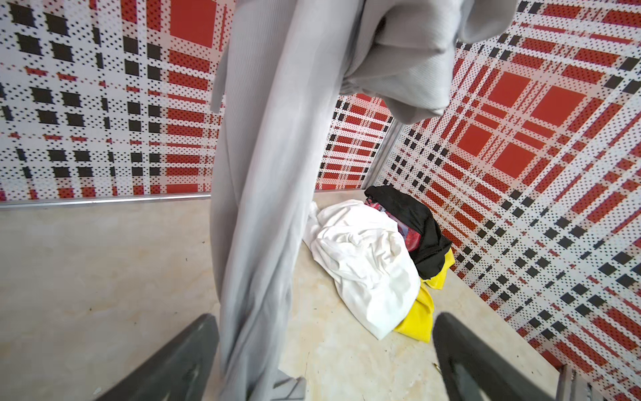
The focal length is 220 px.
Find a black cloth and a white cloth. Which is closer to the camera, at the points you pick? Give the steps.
Black cloth: pixel (412, 213), depth ≈ 58.3 cm
White cloth: pixel (352, 238), depth ≈ 46.5 cm
Depths: 46.5 < 58.3
Answer: white cloth
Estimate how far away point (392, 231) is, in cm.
48.8
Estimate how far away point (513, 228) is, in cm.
62.0
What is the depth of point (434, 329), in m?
0.095
